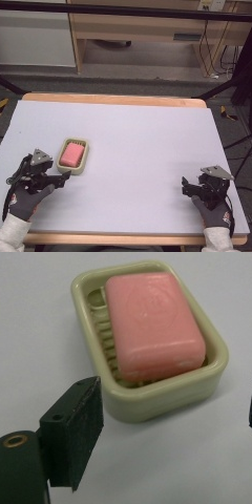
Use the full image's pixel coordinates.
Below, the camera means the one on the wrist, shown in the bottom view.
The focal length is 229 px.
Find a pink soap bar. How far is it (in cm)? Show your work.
Pixel: (155, 317)
Edge pixels: (112, 332), (194, 317)
Size in the image = √((194 − 112)² + (332 − 317)²) = 83 px
Real size ≈ 5.2 cm
Depth = focal length × real size ÷ size in the image = 229 × 5.2 ÷ 83 = 14.3 cm
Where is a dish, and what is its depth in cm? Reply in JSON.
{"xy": [161, 396], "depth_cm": 13.5}
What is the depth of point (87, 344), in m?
0.150
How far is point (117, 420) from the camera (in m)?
0.153
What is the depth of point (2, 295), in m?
0.210
